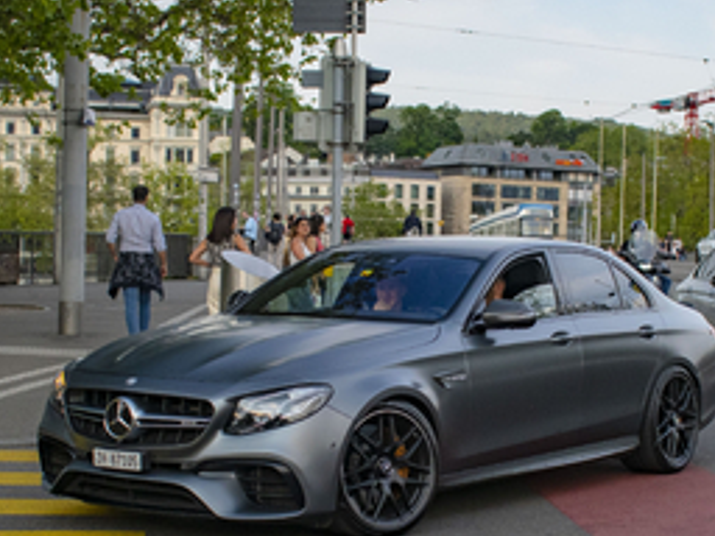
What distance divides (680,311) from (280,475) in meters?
4.03

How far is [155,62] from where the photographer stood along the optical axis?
73.8 feet

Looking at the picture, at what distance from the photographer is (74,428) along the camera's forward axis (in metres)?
7.78

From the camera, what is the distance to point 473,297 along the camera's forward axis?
8.60 metres

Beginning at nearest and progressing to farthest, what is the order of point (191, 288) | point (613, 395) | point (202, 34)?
point (613, 395)
point (202, 34)
point (191, 288)

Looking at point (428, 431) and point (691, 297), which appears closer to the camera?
point (428, 431)

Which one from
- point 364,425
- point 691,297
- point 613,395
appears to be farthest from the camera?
point 691,297

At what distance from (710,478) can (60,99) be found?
14.8 metres

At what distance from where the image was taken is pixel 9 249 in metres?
38.1

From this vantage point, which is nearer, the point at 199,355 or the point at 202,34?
the point at 199,355

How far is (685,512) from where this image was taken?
28.3 ft

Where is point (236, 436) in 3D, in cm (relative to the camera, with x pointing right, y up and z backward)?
(-56, -78, -729)

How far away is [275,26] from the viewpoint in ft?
80.8

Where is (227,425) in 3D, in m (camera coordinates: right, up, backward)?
(-0.60, -0.73, -7.32)

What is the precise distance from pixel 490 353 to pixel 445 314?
32cm

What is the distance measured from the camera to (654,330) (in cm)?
979

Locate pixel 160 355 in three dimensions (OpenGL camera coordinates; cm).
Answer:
(-99, -44, -793)

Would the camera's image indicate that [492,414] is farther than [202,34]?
No

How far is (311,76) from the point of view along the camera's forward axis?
61.8ft

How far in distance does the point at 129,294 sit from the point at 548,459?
34.5 ft

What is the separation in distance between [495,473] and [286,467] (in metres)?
1.61

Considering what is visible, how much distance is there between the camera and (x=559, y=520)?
8338 mm

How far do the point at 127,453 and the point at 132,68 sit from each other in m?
16.2
